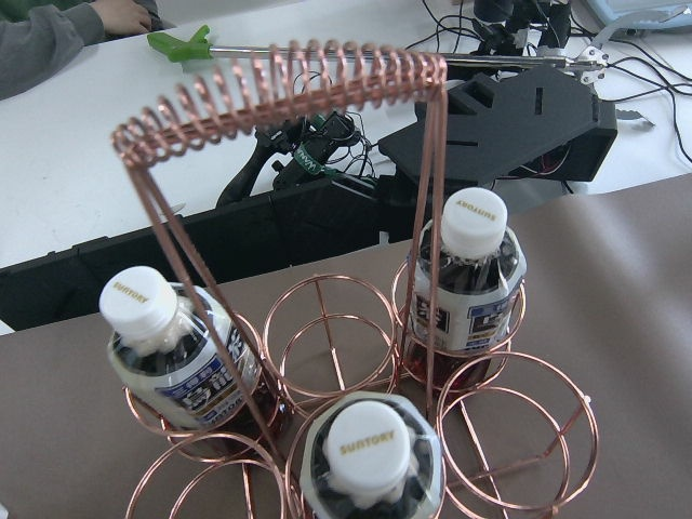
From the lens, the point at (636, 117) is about 717 millimeters away.
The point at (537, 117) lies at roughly 555 millimeters from the camera.
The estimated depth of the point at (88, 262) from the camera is 480 millimeters.
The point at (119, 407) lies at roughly 429 millimeters from the camera.
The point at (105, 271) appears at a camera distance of 495 millimeters.
